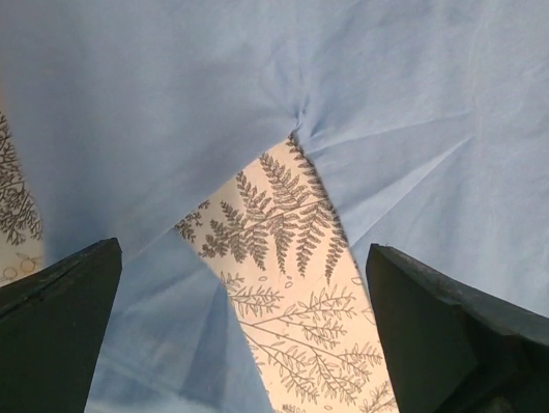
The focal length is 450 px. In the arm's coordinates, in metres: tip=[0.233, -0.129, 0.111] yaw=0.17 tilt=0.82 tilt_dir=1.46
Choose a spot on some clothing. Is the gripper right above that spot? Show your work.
Clothing: pixel (467, 71)
Spot straight below the gripper: (193, 217)
Gap right in the picture: about 0.172 m
Gap up in the picture: about 0.087 m
Picture right, in the arm's axes = (cos(yaw), sin(yaw)) = (cos(0.17), sin(0.17)) = (0.986, 0.169)
Picture up, in the arm's axes = (-sin(yaw), cos(yaw)) = (-0.169, 0.986)
Move = gap right * picture right + gap up * picture up = 0.172 * (0.986, 0.169) + 0.087 * (-0.169, 0.986) = (0.155, 0.115) m
Goal = tip + move = (0.233, -0.129) + (0.155, 0.115) = (0.388, -0.014) m
Distance to move = sqrt(0.155^2 + 0.115^2) = 0.193 m
Lined up (within 0.02 m)? 0.193 >= 0.02, so no
